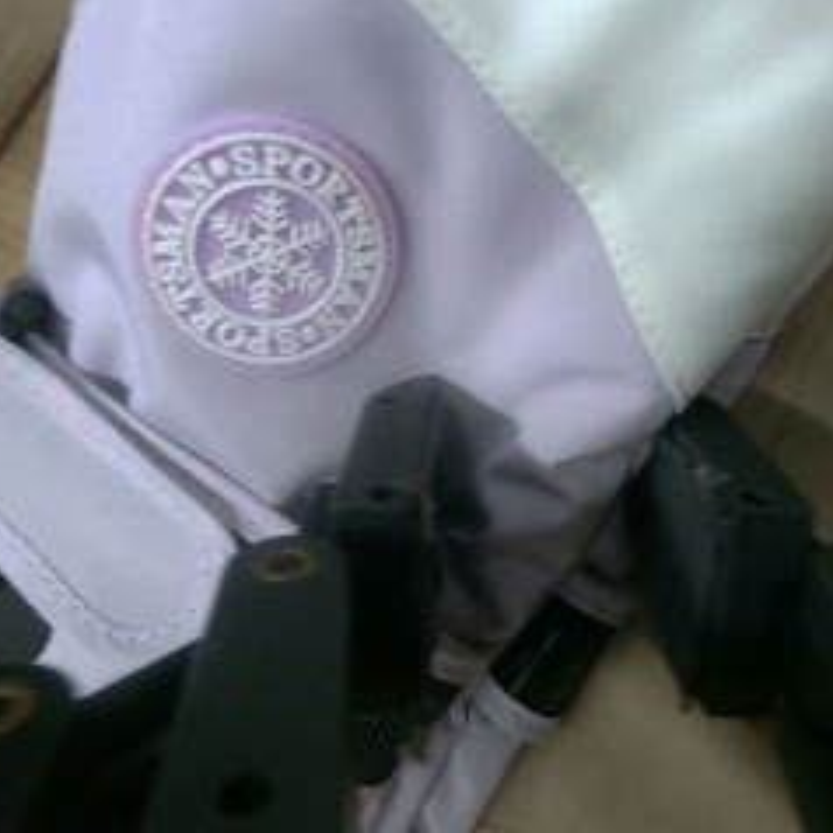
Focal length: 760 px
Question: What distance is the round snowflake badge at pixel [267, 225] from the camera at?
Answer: About 8.8 cm from the camera.

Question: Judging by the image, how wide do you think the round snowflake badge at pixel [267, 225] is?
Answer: That'd be about 2.9 cm.

